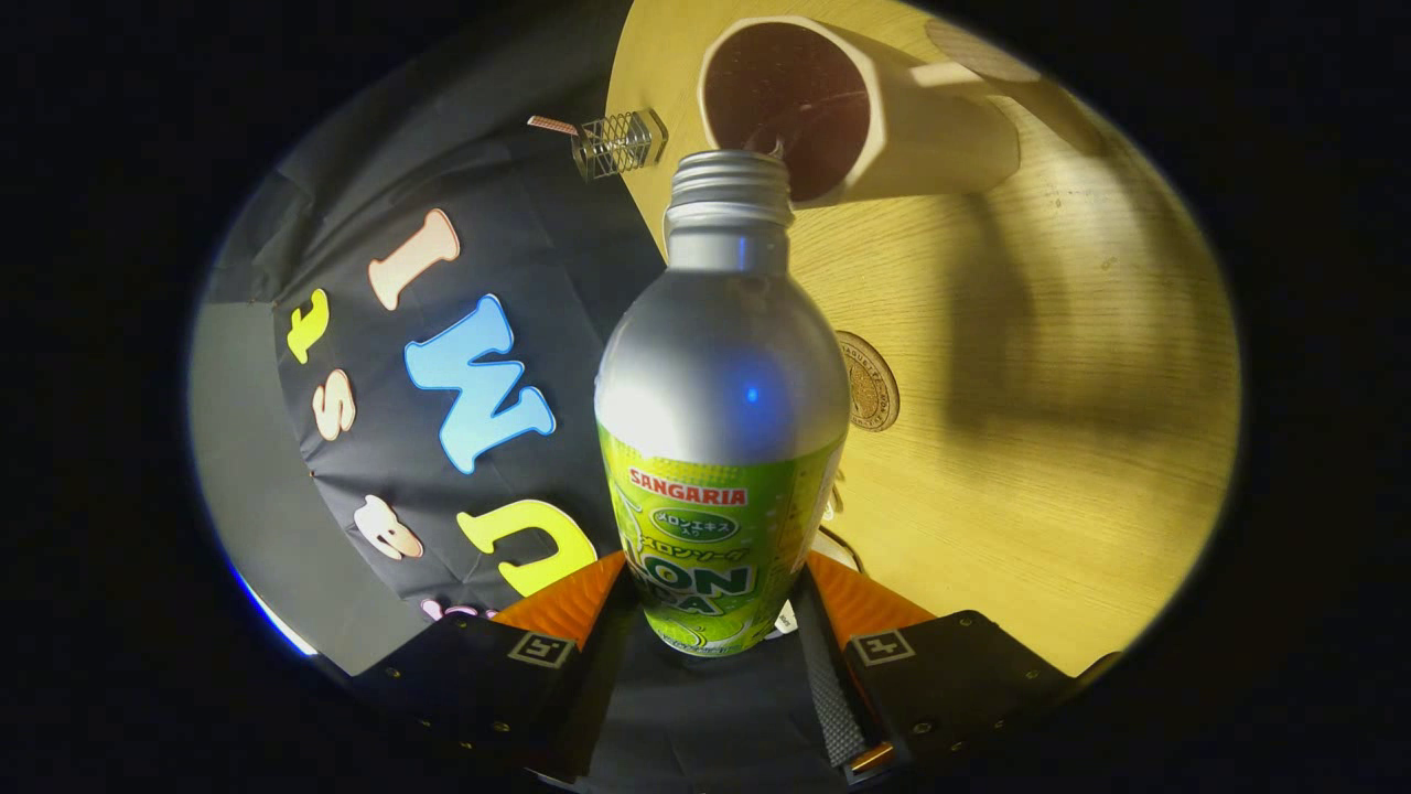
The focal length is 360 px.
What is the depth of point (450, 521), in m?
0.683
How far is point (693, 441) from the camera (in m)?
0.070
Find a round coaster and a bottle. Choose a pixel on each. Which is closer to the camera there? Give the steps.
Round coaster: pixel (869, 373), depth ≈ 29.9 cm
Bottle: pixel (722, 376), depth ≈ 6.9 cm
Comparison: 6.9 < 29.9
Closer: bottle
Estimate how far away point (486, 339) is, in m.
0.633
